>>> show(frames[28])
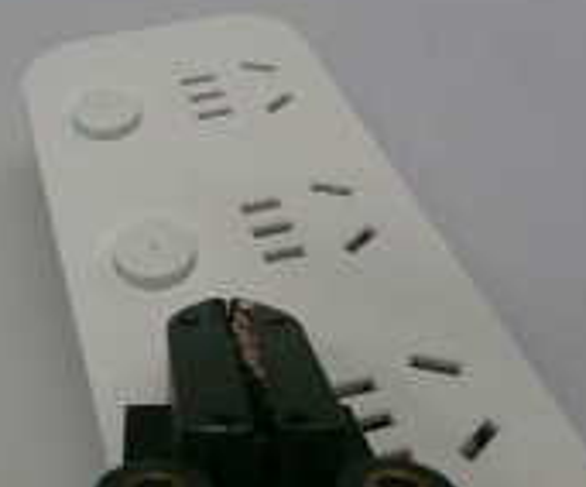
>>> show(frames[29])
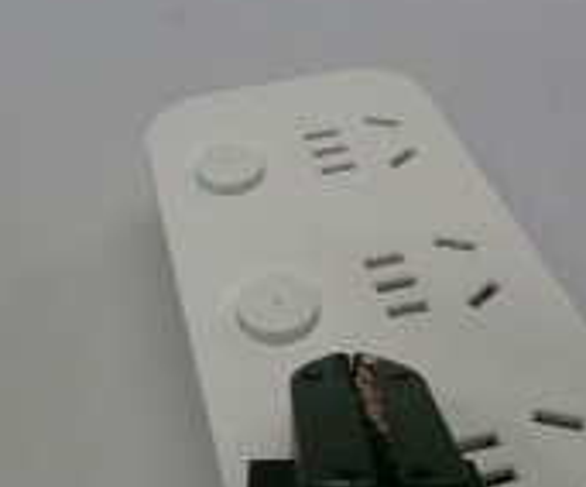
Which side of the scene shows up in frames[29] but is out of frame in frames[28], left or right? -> left
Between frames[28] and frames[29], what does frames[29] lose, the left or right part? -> right
